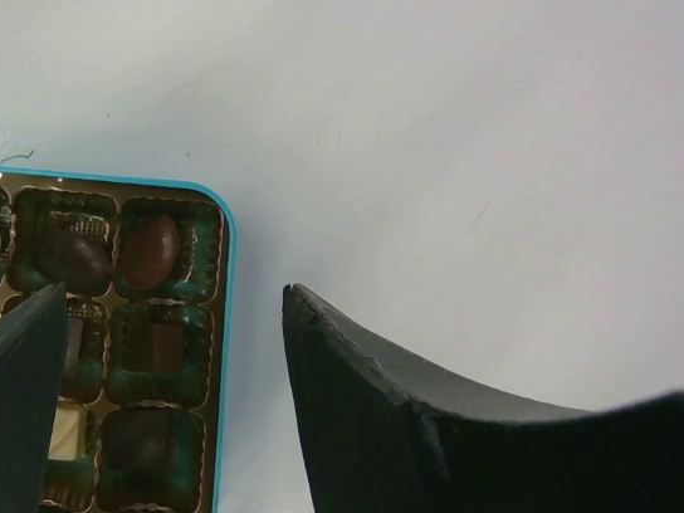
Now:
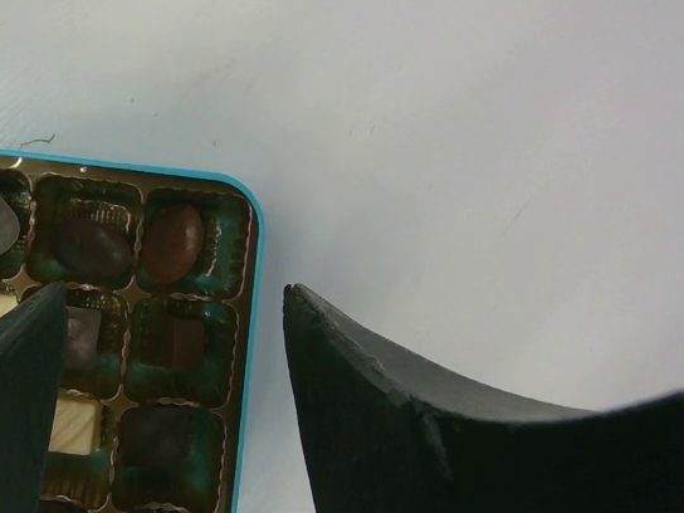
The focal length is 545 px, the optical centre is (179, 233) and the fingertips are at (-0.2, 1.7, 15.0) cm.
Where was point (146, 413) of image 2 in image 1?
[128, 416]
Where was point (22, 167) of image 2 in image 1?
[1, 182]
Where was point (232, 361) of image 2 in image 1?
[209, 363]
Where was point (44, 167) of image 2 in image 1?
[23, 181]
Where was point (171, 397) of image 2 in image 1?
[152, 400]
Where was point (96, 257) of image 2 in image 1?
[75, 266]
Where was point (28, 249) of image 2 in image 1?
[9, 261]
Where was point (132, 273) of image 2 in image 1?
[110, 280]
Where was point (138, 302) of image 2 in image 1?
[117, 308]
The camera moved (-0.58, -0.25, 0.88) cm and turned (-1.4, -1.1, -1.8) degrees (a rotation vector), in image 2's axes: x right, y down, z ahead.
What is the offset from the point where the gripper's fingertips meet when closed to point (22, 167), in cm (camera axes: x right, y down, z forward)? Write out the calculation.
In image 1: (1, 182)
Lens distortion: small
Corrected for the turn = (1, 182) rotated by (1.4, 1.1, 1.8) degrees = (14, 163)
Disparity in x = 14 - 22 = -8 px, too small to triangulate
Depth ≈ 20.4 cm
Right of the camera = (x - centre x) × depth / focal length = (22 - 179) × 20.4 / 545 = -5.9 cm
Down from the camera = (y - centre y) × depth / focal length = (167 - 233) × 20.4 / 545 = -2.5 cm
From the fingertips = (right, down, depth) - fingertips = (-5.9, -2.5, 20.4) - (-0.2, 1.7, 15.0) = (-5.7, -4.2, 5.4) cm
Would closing now pinch that exact spot? no
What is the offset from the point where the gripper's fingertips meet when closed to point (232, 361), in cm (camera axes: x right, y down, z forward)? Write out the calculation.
In image 1: (209, 363)
Lens distortion: small
Corrected for the turn = (209, 363) rotated by (1.4, 1.1, 1.8) degrees = (215, 350)
Disparity in x = 215 - 232 = -17 px
Pixels from centre = 215 - 179 = 36 px
Depth = (focal length × move right - pixels from centre × move ahead) / disparity = (545 × (-0.58) - 36 × 0.88) / (-17) = (-316.1 - 31.68) / (-17) = -347.78 / (-17) = 20.5 cm
Right of the camera = (x - centre x) × depth / focal length = (232 - 179) × 20.5 / 545 = 2.0 cm
Down from the camera = (y - centre y) × depth / focal length = (361 - 233) × 20.5 / 545 = 4.8 cm
From the fingertips = (right, down, depth) - fingertips = (2.0, 4.8, 20.5) - (-0.2, 1.7, 15.0) = (2.2, 3.1, 5.5) cm
Would closing now pinch that exact spot? no
